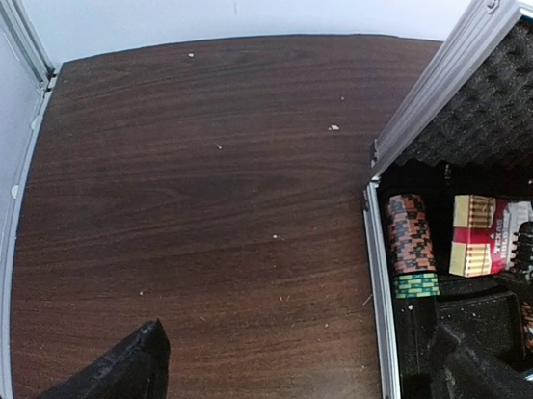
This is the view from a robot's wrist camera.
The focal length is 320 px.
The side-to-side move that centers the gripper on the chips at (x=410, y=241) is 91 millimetres to the right.
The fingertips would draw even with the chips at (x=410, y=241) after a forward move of 146 millimetres.
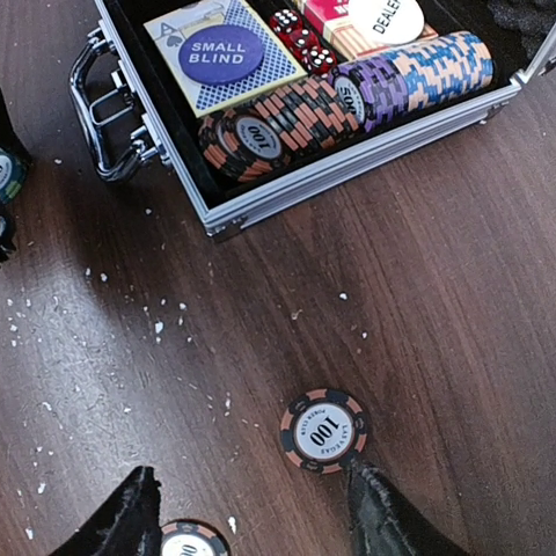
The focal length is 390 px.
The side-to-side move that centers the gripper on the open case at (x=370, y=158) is 57 millimetres to the right.
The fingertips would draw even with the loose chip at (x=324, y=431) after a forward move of 62 millimetres.
